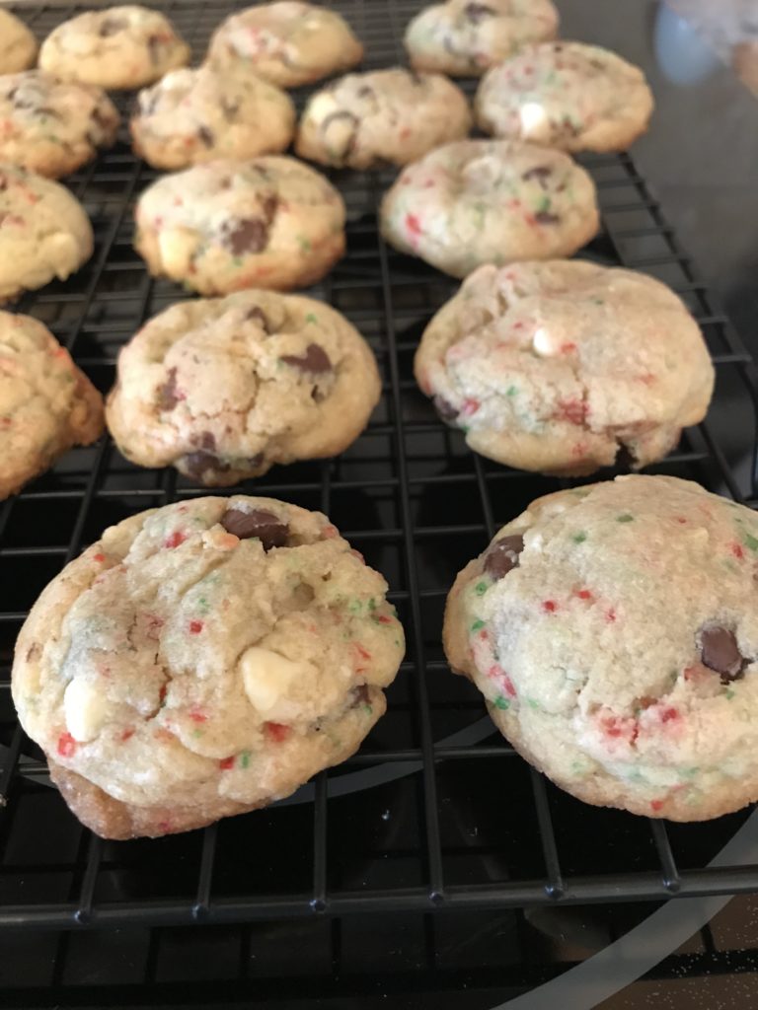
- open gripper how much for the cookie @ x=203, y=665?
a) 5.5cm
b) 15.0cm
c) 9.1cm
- a
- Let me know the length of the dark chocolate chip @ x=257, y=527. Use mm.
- 11mm
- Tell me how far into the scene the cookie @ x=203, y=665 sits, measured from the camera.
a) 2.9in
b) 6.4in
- b
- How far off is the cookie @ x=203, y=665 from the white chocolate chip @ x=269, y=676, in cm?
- 1.0cm
